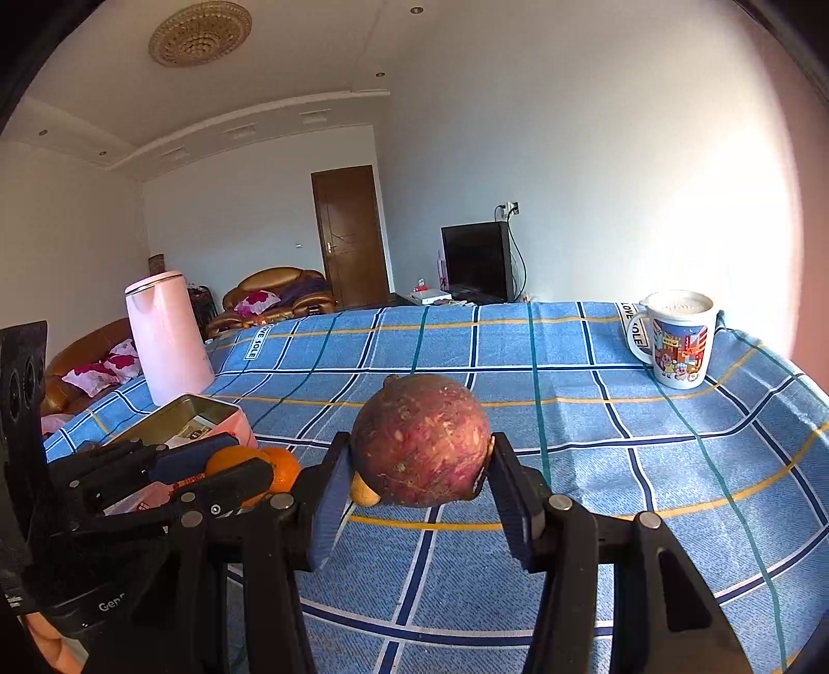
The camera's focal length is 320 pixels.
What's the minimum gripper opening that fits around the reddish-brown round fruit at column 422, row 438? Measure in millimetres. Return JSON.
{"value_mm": 49}
